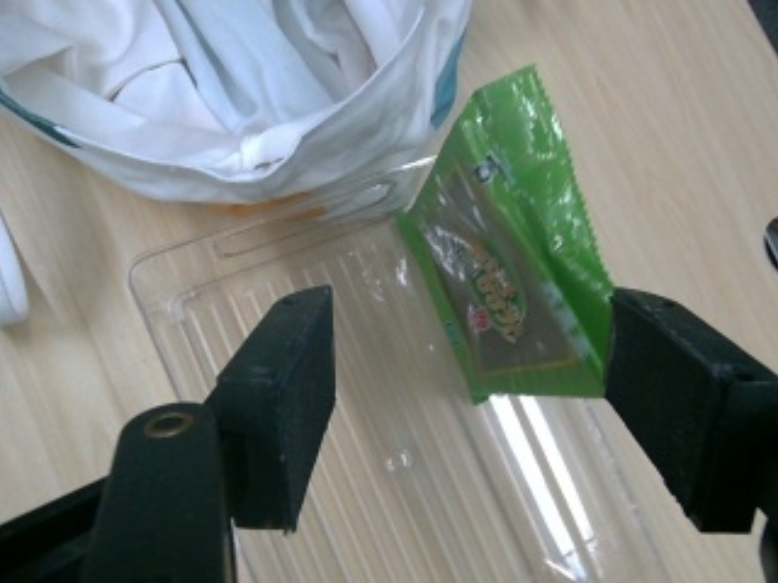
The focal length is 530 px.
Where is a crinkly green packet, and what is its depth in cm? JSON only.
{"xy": [494, 224], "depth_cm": 18.8}
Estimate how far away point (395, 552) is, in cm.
27.8
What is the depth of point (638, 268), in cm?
34.8
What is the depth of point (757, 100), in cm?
40.5
